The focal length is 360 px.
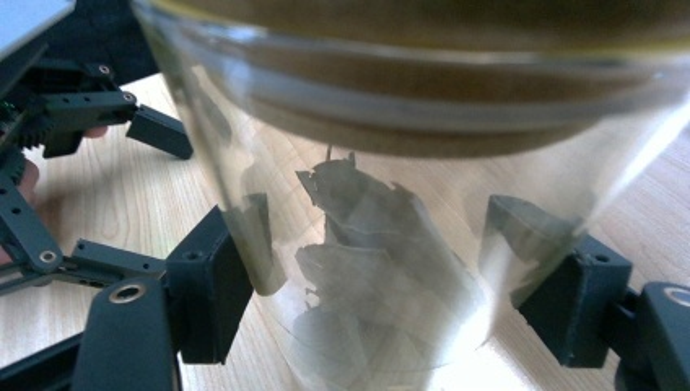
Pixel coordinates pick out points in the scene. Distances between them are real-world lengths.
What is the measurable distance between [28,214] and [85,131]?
0.265ft

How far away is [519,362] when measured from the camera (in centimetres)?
14.7

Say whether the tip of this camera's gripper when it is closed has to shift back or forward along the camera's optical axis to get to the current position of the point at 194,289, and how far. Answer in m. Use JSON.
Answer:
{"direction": "back", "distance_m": 0.043}

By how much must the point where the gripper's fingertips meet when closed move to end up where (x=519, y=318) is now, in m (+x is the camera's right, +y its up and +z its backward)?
(0.070, -0.049, -0.045)

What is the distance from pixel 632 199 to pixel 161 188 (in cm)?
27.9

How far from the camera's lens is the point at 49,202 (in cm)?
22.8

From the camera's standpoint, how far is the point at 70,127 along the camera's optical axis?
0.197 meters

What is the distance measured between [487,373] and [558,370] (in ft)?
0.095

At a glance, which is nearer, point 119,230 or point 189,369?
point 189,369

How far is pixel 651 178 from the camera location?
0.656 feet

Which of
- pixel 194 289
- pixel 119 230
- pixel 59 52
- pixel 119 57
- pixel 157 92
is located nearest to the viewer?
pixel 194 289

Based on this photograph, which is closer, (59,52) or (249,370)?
(249,370)

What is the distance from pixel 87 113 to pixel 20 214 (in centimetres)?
7.4

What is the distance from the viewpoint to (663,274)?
0.541 ft

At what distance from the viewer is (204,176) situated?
231 millimetres

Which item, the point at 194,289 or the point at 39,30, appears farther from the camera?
the point at 39,30

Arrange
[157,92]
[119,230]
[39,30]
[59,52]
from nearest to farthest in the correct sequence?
[39,30] < [119,230] < [157,92] < [59,52]

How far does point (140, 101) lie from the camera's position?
11.61 inches

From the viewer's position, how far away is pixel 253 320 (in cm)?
16.8

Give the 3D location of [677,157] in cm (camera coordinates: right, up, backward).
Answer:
(19.7, 2.2, -20.8)

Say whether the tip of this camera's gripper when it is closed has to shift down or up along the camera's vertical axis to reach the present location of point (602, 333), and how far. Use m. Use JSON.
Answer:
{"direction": "down", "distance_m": 0.022}

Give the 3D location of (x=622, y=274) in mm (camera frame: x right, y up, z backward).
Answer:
(55, -16, -70)

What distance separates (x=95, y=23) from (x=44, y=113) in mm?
883

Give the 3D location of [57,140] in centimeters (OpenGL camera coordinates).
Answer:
(-16.6, 3.1, -20.3)

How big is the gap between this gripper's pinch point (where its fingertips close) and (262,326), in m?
0.090

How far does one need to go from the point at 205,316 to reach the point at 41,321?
0.165 meters

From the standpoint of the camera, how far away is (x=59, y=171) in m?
0.246
